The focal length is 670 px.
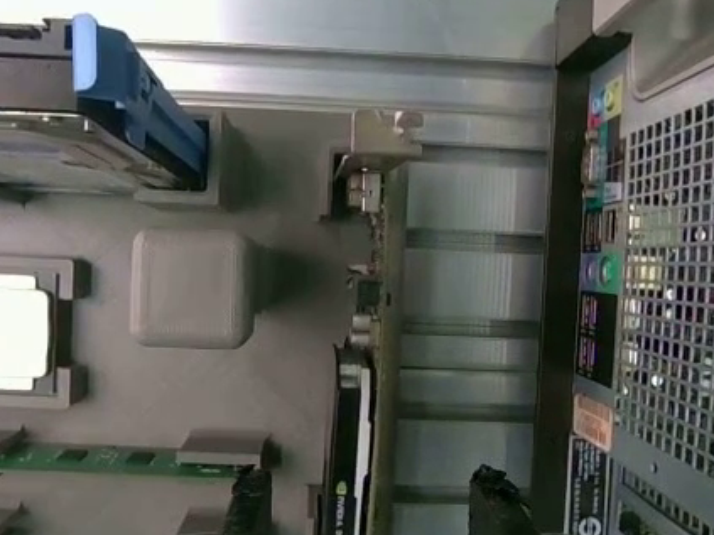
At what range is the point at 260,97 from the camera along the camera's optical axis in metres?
0.305

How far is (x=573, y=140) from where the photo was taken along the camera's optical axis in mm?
292

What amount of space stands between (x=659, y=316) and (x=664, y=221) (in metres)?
0.032

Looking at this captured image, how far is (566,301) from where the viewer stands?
0.963 ft

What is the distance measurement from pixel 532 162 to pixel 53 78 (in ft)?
0.724

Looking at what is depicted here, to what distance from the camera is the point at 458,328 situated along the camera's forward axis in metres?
0.310

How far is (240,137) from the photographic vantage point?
294 millimetres

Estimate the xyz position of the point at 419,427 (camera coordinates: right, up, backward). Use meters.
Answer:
(0.029, -0.075, -0.309)

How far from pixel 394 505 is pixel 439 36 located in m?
0.219

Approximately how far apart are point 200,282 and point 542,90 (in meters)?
0.213

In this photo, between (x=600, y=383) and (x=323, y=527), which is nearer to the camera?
(x=323, y=527)

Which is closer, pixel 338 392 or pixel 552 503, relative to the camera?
pixel 338 392

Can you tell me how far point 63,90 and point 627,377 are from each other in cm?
20.9

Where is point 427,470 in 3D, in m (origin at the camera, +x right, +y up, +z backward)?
(0.033, -0.095, -0.310)

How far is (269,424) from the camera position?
300 mm

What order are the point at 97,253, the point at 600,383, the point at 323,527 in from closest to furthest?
the point at 323,527, the point at 600,383, the point at 97,253

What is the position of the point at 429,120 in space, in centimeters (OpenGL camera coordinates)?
(3.3, 6.7, -30.8)

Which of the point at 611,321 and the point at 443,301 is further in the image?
the point at 443,301

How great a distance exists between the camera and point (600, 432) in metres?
0.265

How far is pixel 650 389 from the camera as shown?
0.227 meters

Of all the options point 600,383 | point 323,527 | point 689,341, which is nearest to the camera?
point 689,341

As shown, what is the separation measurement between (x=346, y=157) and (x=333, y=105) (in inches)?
5.00

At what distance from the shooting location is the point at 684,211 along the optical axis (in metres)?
0.214
